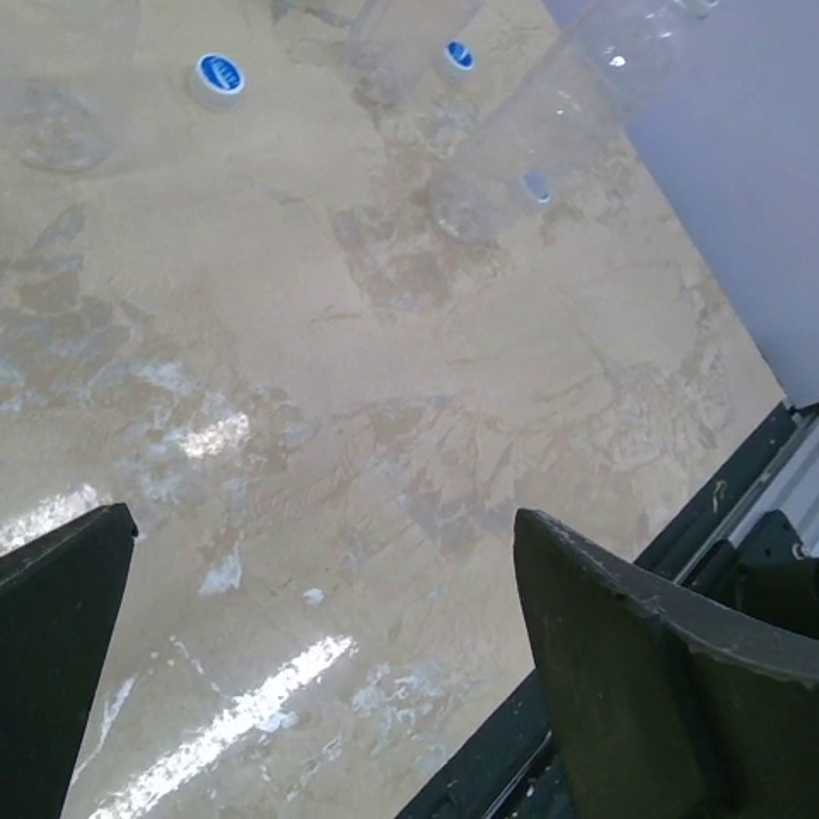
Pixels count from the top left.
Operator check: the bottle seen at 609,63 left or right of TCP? right
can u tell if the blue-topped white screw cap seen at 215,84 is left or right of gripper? left
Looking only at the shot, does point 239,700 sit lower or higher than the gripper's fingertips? lower
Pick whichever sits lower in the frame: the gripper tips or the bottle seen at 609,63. the gripper tips
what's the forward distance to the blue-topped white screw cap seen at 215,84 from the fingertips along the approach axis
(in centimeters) 32.6
